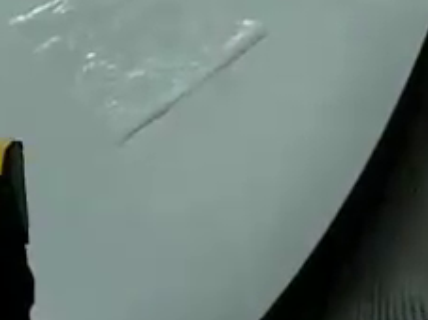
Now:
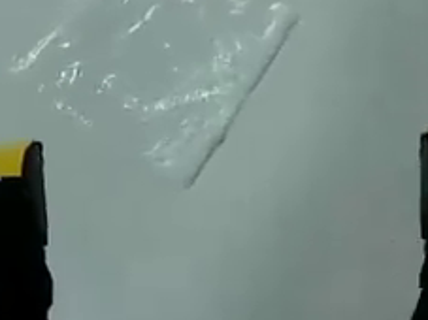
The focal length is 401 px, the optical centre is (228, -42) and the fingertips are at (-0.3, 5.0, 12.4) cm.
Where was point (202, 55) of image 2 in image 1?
[175, 45]
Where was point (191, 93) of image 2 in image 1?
[155, 72]
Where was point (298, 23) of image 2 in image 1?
[264, 39]
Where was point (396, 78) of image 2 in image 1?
[336, 100]
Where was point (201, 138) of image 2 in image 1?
[151, 107]
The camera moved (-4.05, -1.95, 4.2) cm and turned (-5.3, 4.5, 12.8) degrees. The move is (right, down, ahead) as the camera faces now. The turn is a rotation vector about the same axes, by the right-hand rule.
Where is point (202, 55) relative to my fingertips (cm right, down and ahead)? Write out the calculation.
Match in image 1: (175, 45)
Lens distortion: small
Without the rotation = (175, 45) rotated by (5.3, -4.5, -12.8) degrees = (160, 21)
Shift in x = 160 − 202 = -42 px
Pixels from centre = 160 − 228 = -68 px
Depth = (focal length × move right − pixels from centre × move ahead) ÷ shift = (401 × (-4.05) − (-68) × 4.2) ÷ (-42) = (-1624.05 − (-285.6)) ÷ (-42) = -1338.45 ÷ (-42) = 31.9 cm
Right of the camera ≈ -2.1 cm
Down from the camera ≈ 7.9 cm
From the fingertips = (right, down, depth) − fingertips = (-2.1, 7.9, 31.9) − (-0.3, 5.0, 12.4) = (-1.8, 2.9, 19.5) cm
Between the fingers? no
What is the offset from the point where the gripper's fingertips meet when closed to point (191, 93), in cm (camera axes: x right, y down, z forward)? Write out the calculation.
Match in image 1: (155, 72)
Lens distortion: small
Without the rotation = (155, 72) rotated by (5.3, -4.5, -12.8) degrees = (147, 51)
Shift in x = 147 − 191 = -44 px
Pixels from centre = 147 − 228 = -81 px
Depth = (focal length × move right − pixels from centre × move ahead) ÷ shift = (401 × (-4.05) − (-81) × 4.2) ÷ (-44) = (-1624.05 − (-340.2)) ÷ (-44) = -1283.85 ÷ (-44) = 29.2 cm
Right of the camera ≈ -2.9 cm
Down from the camera ≈ 10.3 cm
From the fingertips = (right, down, depth) − fingertips = (-2.9, 10.3, 29.2) − (-0.3, 5.0, 12.4) = (-2.6, 5.3, 16.8) cm
Between the fingers? no
